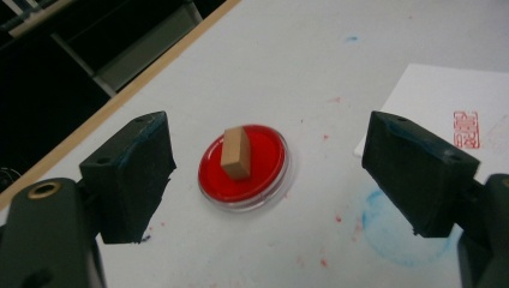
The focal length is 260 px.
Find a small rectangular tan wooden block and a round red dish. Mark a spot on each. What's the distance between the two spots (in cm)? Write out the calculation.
Small rectangular tan wooden block: pixel (235, 154), depth ≈ 18.6 cm
Round red dish: pixel (244, 192), depth ≈ 19.1 cm
Difference across the image ≈ 2.9 cm
Depth difference = 19.1 − 18.6 = 0.5 cm
Straight-line distance = √(difference across the image² + depth difference²) = √(2.9² + 0.5²) = 2.9 cm
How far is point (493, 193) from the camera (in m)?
0.063
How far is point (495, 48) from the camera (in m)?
0.205
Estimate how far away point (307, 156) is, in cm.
20.8
